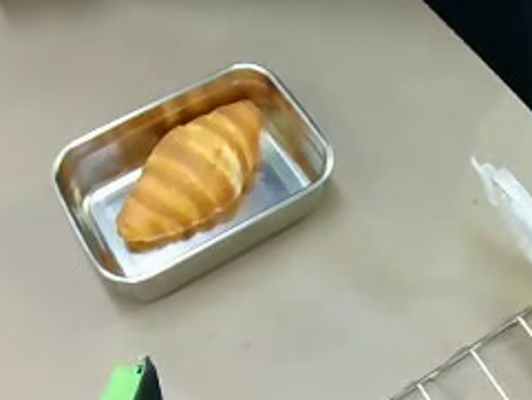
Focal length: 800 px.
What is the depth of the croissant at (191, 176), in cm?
60.3
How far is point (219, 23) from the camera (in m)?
0.71
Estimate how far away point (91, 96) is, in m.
0.66
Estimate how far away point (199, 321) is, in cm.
54.9
